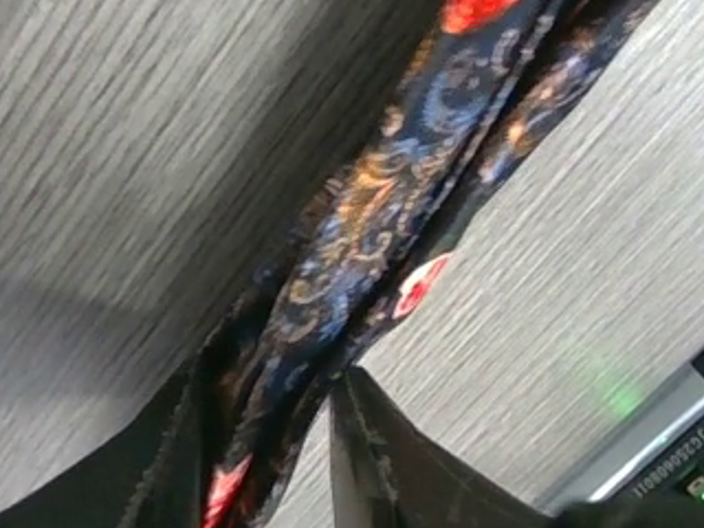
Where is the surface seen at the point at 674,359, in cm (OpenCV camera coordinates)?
(9.3, 2.8, 25.7)

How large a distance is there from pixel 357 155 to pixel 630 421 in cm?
18.9

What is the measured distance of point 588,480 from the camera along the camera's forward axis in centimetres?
29.6

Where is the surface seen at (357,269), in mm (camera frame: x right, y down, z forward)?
(1, 1, 129)

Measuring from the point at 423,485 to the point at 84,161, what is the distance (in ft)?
0.19

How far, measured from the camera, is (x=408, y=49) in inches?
4.86

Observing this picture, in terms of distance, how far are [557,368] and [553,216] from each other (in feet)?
0.21

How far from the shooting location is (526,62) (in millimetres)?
120

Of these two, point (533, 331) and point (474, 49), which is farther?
point (533, 331)

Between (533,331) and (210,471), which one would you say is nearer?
(210,471)

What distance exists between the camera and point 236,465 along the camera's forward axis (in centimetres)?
14.3

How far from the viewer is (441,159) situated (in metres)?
0.12

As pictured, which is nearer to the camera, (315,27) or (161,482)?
(161,482)

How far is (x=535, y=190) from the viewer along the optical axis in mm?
164

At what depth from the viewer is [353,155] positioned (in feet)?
0.41

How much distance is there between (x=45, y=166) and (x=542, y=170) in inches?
3.58

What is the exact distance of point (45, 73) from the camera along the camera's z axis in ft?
0.32
